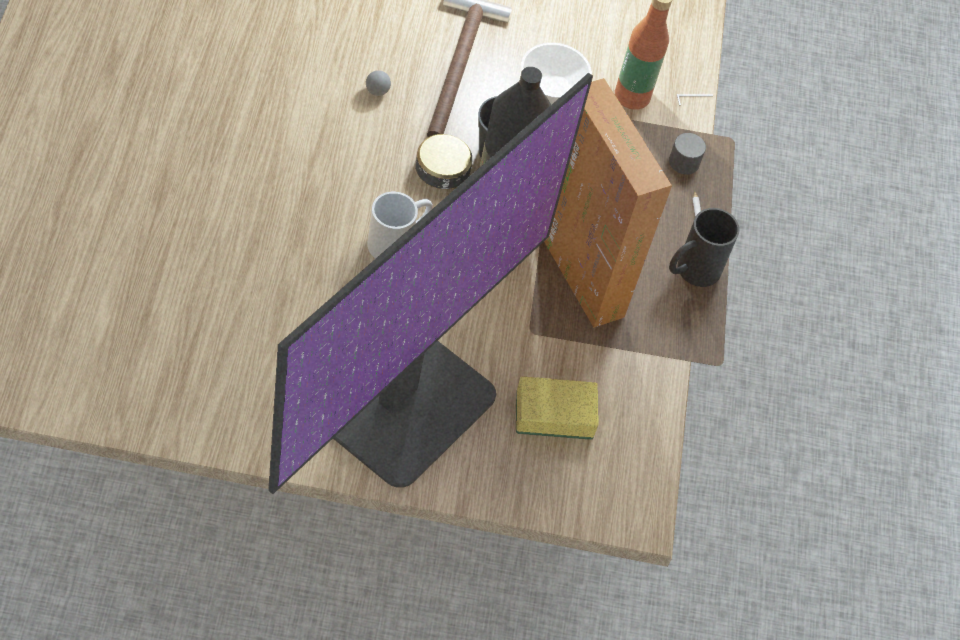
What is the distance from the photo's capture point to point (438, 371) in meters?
2.51

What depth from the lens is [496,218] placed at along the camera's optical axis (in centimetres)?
226.4

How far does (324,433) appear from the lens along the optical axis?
7.370 ft

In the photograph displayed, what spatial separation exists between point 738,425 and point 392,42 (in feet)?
3.19

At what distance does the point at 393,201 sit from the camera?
259.2 centimetres

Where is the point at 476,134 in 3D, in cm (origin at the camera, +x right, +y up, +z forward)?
(-0.5, 28.9, 276.9)

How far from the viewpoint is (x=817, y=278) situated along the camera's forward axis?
3.46 meters

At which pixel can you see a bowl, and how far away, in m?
[556, 67], 2.850 m

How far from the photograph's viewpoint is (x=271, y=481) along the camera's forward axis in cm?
221.0

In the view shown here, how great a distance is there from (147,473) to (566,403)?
2.974ft

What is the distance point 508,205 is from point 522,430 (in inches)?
14.35

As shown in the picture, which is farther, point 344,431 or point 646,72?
point 646,72

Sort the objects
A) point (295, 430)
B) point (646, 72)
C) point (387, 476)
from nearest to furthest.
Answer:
point (295, 430), point (387, 476), point (646, 72)

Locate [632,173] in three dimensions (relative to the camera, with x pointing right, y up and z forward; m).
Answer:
(0.202, 0.194, 2.352)

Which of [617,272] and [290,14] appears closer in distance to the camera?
[617,272]

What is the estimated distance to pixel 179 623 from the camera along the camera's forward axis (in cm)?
290.4

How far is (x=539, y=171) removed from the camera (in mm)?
2286

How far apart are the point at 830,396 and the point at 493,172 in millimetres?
1369
